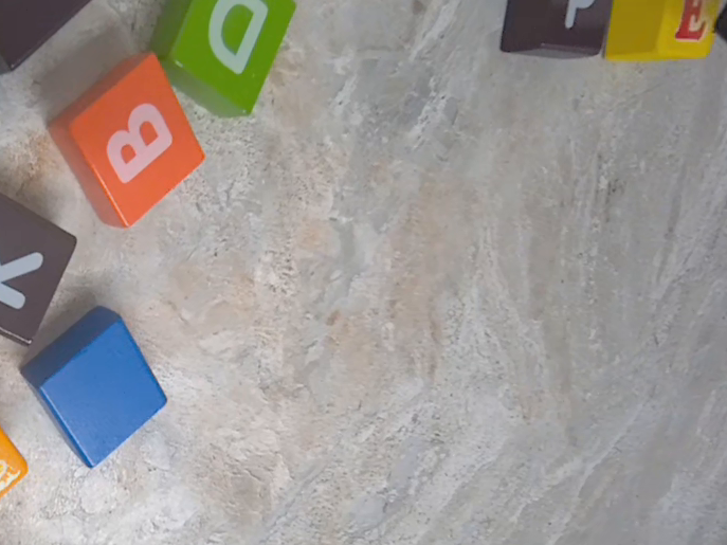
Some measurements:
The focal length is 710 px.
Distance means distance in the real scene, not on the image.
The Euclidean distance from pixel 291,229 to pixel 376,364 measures 0.063 metres.
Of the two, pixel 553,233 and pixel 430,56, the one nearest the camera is pixel 430,56.
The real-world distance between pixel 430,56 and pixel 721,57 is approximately 0.158 metres.
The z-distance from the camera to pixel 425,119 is 0.261 metres.
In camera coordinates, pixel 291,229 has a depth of 0.230 metres.
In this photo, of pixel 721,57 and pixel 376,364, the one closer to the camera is pixel 376,364.
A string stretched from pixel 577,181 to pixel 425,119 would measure 0.085 metres.
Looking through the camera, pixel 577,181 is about 0.324 metres away.
